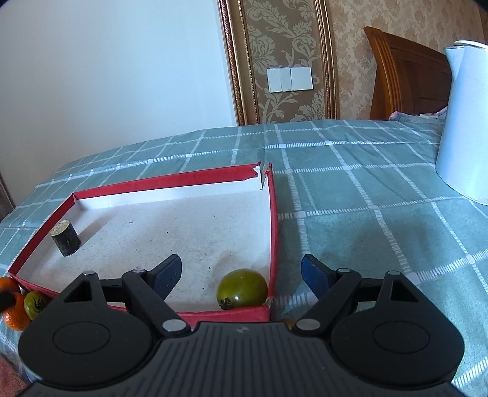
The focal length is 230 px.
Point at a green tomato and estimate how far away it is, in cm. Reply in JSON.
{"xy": [242, 289], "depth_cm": 13.7}
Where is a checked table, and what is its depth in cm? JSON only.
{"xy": [366, 220], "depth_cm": 21.7}
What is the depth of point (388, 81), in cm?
69.5
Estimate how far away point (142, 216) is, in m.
0.275
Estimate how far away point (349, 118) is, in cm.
89.3
